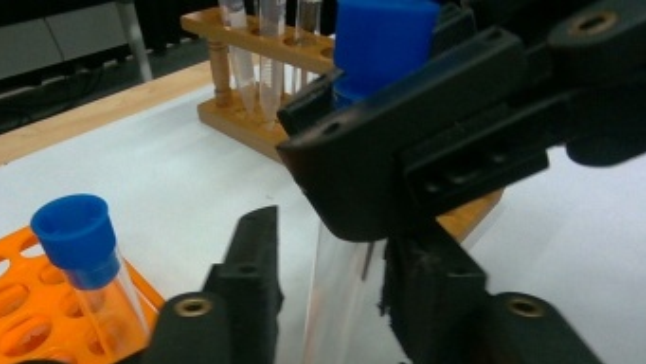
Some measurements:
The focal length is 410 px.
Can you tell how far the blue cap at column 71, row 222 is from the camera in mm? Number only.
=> 93
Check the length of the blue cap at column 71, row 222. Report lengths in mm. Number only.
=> 23
